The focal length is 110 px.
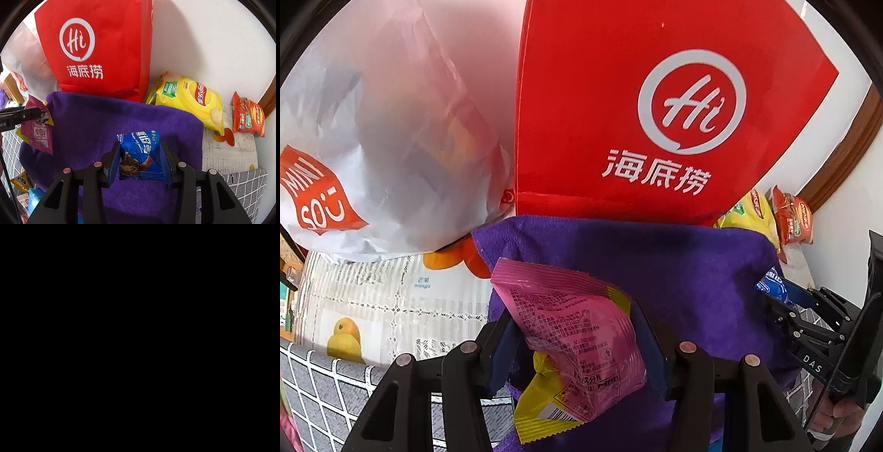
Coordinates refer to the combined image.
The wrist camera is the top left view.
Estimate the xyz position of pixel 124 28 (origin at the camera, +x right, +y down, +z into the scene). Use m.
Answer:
(-0.019, -0.107, 0.095)

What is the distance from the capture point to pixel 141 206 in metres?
0.116

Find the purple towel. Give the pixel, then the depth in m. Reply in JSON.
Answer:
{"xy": [103, 120], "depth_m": 0.202}

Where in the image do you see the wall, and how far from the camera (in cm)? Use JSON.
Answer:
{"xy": [207, 43], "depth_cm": 16.2}

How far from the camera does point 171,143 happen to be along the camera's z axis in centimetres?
17.1

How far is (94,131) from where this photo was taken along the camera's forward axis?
18.8 cm

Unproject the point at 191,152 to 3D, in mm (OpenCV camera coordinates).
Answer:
(78, 53, 142)

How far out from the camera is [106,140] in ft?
0.588

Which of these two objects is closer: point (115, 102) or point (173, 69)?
point (115, 102)

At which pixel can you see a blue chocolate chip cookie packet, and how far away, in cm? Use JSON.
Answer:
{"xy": [139, 155], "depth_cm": 10.1}

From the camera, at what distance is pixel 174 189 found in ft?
0.409

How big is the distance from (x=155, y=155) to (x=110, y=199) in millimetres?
106

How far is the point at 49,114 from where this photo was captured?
142mm

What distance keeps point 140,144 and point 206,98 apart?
18.9cm

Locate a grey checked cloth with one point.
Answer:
(245, 185)

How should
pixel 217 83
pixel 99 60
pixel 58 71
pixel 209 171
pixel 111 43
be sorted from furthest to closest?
pixel 217 83 → pixel 58 71 → pixel 99 60 → pixel 111 43 → pixel 209 171

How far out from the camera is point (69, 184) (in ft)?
0.163

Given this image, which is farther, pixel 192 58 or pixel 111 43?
pixel 192 58

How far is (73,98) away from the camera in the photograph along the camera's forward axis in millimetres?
208

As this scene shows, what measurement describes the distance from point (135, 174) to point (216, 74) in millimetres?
295

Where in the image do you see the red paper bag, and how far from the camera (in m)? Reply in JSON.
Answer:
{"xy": [99, 48], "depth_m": 0.124}

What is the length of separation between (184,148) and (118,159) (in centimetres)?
11.0
